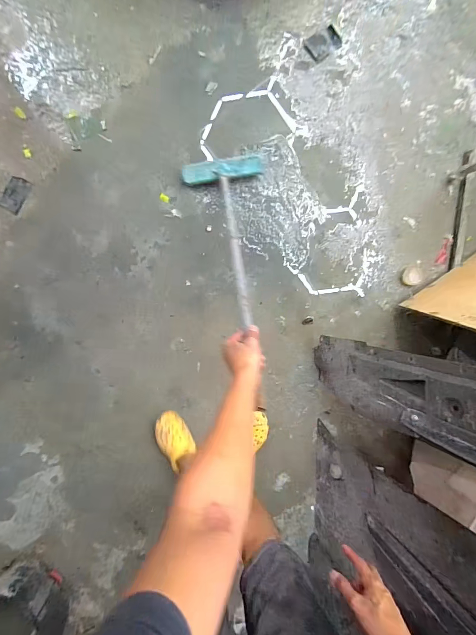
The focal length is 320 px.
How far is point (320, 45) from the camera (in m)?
1.00
